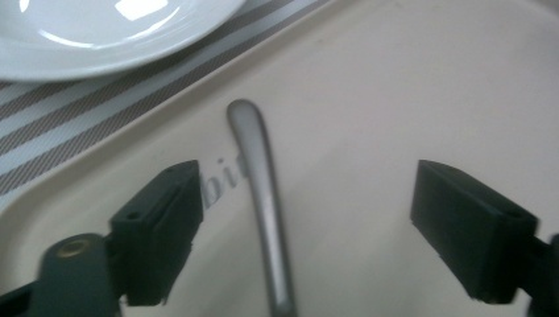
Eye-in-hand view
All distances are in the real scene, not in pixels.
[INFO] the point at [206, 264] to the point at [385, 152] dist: 10.9 centimetres.
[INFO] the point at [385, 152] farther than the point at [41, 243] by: 3.2 centimetres.
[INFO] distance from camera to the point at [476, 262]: 6.9 centimetres.
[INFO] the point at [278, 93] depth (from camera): 17.2 centimetres.
